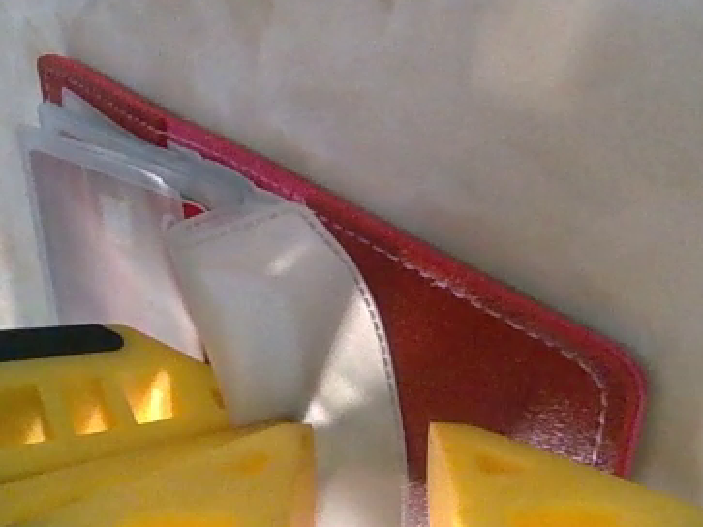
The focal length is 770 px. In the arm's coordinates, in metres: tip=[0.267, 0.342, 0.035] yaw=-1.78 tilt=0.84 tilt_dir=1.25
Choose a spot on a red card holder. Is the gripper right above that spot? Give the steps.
Red card holder: at (481, 357)
Going straight down, the gripper lands at: (474, 394)
Offset right in the image: about 0.001 m
Offset up in the image: about 0.006 m
Image right, in the arm's axes = (cos(yaw), sin(yaw)) = (cos(-1.78), sin(-1.78)) = (-0.208, -0.978)
Image up, in the arm's axes = (-sin(yaw), cos(yaw)) = (0.978, -0.208)
Move = offset right * image right + offset up * image up = 0.001 * (-0.208, -0.978) + 0.006 * (0.978, -0.208) = (0.006, -0.002) m
Target = tip + move = (0.267, 0.342) + (0.006, -0.002) = (0.273, 0.340) m
Distance to move = sqrt(0.006^2 + (-0.002)^2) = 0.006 m
Lined up (within 0.02 m)? 0.006 < 0.02, so yes
